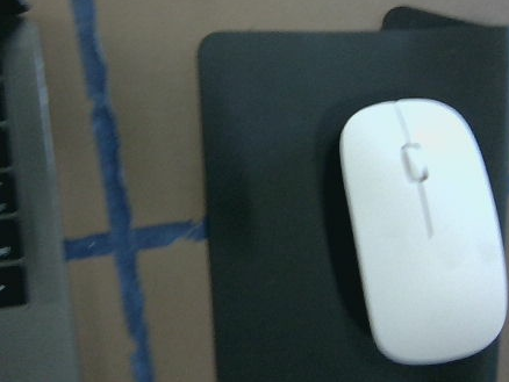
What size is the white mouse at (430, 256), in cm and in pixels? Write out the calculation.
Physical size ≈ 11.0 cm
Edge pixels: (403, 100), (449, 360)
Size in the image = sqrt((449 - 403)^2 + (360 - 100)^2) = 264 px
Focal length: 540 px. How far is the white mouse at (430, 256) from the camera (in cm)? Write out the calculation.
Depth = focal length * physical size / size in the image = 540 * 11.0 / 264 = 22.5 cm
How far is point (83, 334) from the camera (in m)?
0.223
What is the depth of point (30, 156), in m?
0.220
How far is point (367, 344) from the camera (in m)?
0.239
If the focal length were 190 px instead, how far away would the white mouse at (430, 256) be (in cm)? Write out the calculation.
Depth = focal length * physical size / size in the image = 190 * 11.0 / 264 = 7.9 cm
